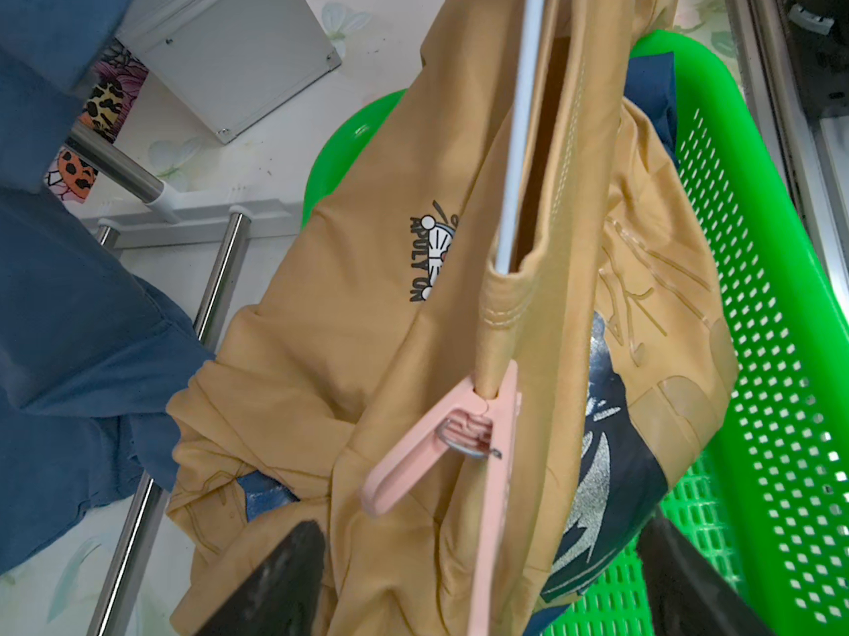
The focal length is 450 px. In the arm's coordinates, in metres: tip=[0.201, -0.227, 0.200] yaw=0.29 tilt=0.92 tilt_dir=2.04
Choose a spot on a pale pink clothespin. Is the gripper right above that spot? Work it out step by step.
Pale pink clothespin: at (463, 441)
Going straight down, the gripper lands at: (529, 537)
Offset right in the picture ≈ -0.013 m
Offset up in the picture ≈ 0.024 m
Picture right, in the arm's axes = (cos(yaw), sin(yaw)) = (cos(0.29), sin(0.29)) = (0.958, 0.286)
Picture up, in the arm's axes = (-sin(yaw), cos(yaw)) = (-0.286, 0.958)
Move = offset right · picture right + offset up · picture up = -0.013 · (0.958, 0.286) + 0.024 · (-0.286, 0.958) = (-0.019, 0.019) m
Target = tip + move = (0.201, -0.227) + (-0.019, 0.019) = (0.182, -0.208) m
Length of the move = √((-0.019)² + 0.019²) = 0.027 m
Lined up (within 0.02 m)? 0.027 ≥ 0.02, so no
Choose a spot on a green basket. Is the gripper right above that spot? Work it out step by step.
Green basket: at (834, 425)
Going straight down, the gripper lands at: (529, 537)
Offset right in the picture ≈ 0.117 m
Offset up in the picture ≈ 0.036 m
Picture right, in the arm's axes = (cos(yaw), sin(yaw)) = (cos(0.29), sin(0.29)) = (0.958, 0.286)
Picture up, in the arm's axes = (-sin(yaw), cos(yaw)) = (-0.286, 0.958)
Move = offset right · picture right + offset up · picture up = 0.117 · (0.958, 0.286) + 0.036 · (-0.286, 0.958) = (0.102, 0.068) m
Target = tip + move = (0.201, -0.227) + (0.102, 0.068) = (0.303, -0.159) m
Length of the move = √(0.102² + 0.068²) = 0.123 m
Lined up (within 0.02 m)? 0.123 ≥ 0.02, so no
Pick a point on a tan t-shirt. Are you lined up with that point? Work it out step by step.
Tan t-shirt: at (346, 357)
Going straight down, the gripper lands at: (529, 537)
Offset right in the picture ≈ -0.094 m
Offset up in the picture ≈ 0.074 m
Picture right, in the arm's axes = (cos(yaw), sin(yaw)) = (cos(0.29), sin(0.29)) = (0.958, 0.286)
Picture up, in the arm's axes = (-sin(yaw), cos(yaw)) = (-0.286, 0.958)
Move = offset right · picture right + offset up · picture up = -0.094 · (0.958, 0.286) + 0.074 · (-0.286, 0.958) = (-0.111, 0.044) m
Target = tip + move = (0.201, -0.227) + (-0.111, 0.044) = (0.090, -0.183) m
Length of the move = √((-0.111)² + 0.044²) = 0.119 m
Lined up (within 0.02 m)? 0.119 ≥ 0.02, so no
